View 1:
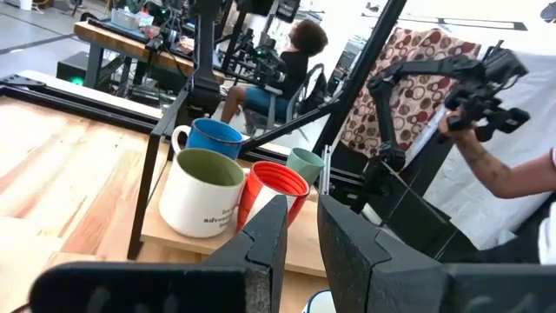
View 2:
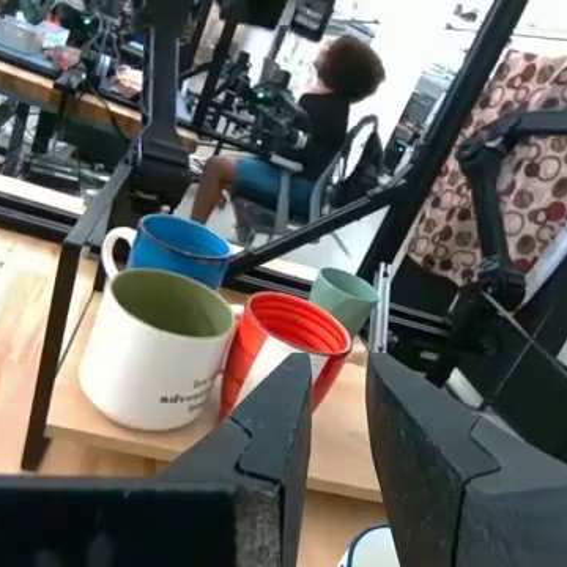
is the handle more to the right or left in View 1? left
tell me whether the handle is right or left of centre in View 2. left
